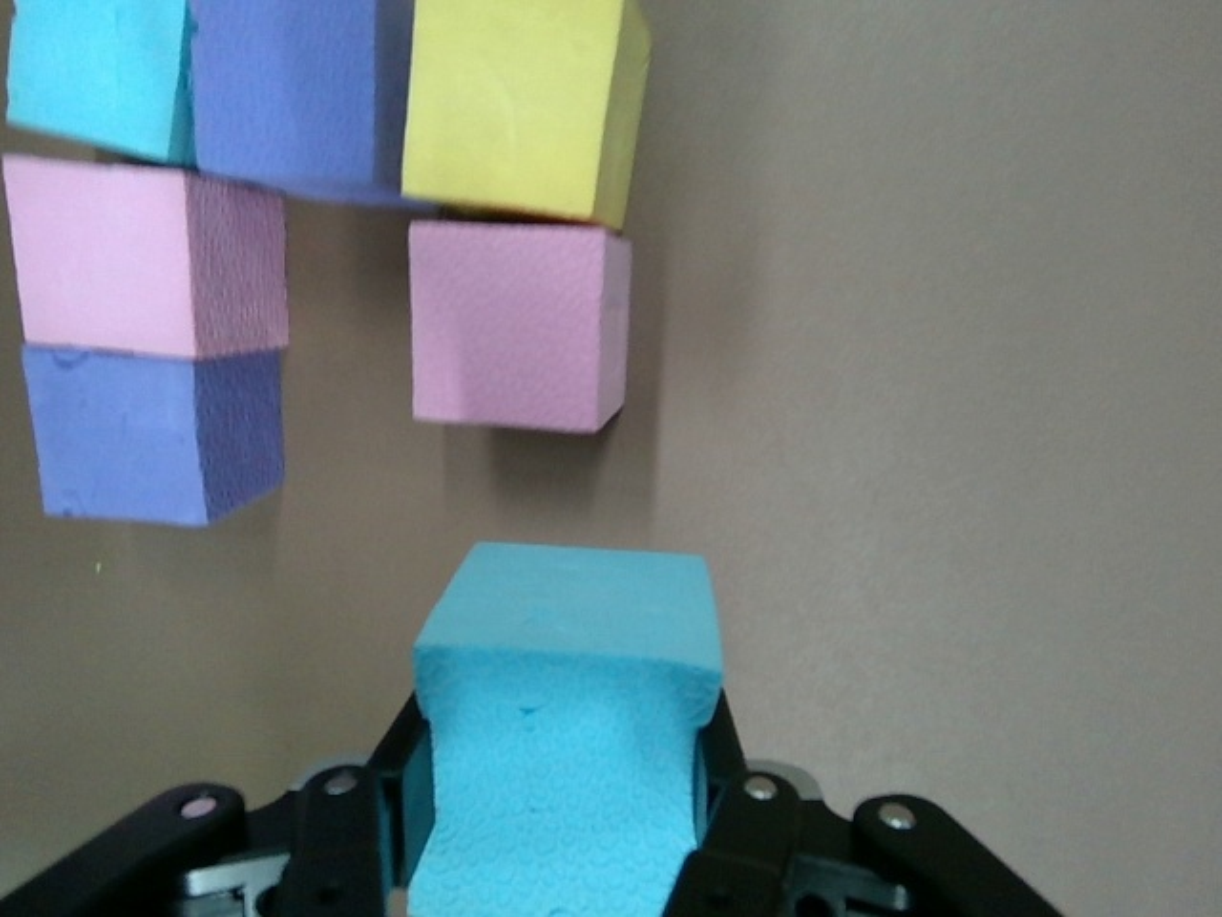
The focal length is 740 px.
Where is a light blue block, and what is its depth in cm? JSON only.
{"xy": [569, 660], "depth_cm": 13.1}
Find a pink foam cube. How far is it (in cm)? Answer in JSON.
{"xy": [520, 306], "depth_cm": 21.8}
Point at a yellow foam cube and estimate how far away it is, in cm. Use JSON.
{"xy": [527, 86], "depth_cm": 20.7}
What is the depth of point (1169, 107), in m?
0.233
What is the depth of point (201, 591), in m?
0.331
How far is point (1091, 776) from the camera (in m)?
0.287
